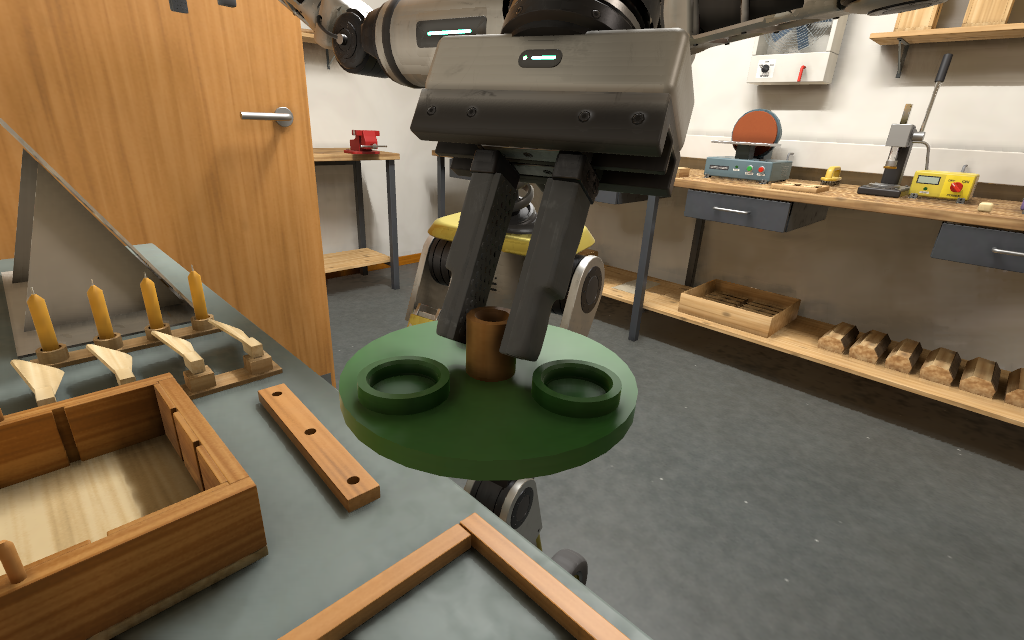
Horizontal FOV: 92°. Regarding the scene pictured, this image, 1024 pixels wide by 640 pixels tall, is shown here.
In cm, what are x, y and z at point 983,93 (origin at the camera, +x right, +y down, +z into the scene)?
(186.1, -89.4, 197.7)

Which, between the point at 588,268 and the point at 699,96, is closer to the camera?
the point at 588,268

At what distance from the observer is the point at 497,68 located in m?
0.210

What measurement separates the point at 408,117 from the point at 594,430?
12.177 ft

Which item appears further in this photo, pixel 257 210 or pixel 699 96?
pixel 699 96

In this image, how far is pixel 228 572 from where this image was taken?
0.318 m

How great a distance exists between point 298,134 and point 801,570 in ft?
5.955

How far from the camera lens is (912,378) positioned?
76.44 inches

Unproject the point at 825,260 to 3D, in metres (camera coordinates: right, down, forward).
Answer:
(1.564, -0.297, 2.499)

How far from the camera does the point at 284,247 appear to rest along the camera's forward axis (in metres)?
1.503

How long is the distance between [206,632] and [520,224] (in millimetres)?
690

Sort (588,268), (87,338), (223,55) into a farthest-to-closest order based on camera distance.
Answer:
1. (223,55)
2. (588,268)
3. (87,338)

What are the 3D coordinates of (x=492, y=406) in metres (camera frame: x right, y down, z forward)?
(-0.008, 0.033, 0.194)

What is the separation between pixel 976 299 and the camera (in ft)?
6.998

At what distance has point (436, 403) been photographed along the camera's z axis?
7.53 inches

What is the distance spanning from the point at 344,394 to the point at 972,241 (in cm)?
210.9

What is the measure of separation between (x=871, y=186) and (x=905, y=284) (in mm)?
625

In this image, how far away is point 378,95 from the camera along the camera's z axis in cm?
331.0

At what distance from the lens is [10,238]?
1098mm

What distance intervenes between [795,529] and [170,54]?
205.8 cm

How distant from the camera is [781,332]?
2331 mm

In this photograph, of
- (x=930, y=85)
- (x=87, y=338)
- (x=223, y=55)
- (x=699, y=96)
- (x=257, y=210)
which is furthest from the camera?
(x=699, y=96)

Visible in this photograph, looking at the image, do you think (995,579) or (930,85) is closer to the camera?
(995,579)
